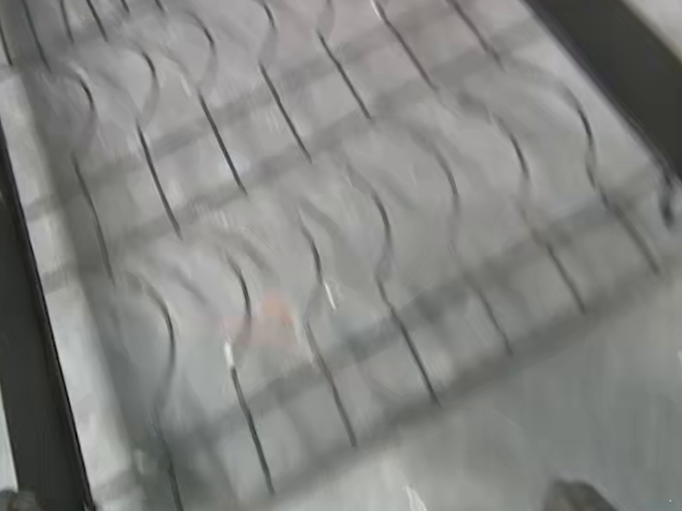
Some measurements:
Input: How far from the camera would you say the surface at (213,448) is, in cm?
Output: The depth is 28.5 centimetres.
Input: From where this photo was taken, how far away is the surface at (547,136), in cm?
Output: Depth: 32.0 centimetres.
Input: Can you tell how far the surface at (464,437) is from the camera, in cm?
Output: Roughly 28.1 centimetres from the viewpoint.
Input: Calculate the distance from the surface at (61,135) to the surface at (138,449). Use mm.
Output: Around 165 millimetres, point to point.
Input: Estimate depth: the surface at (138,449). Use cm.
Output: It's roughly 28.7 centimetres from the lens.
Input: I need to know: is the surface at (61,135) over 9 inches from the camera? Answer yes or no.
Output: yes
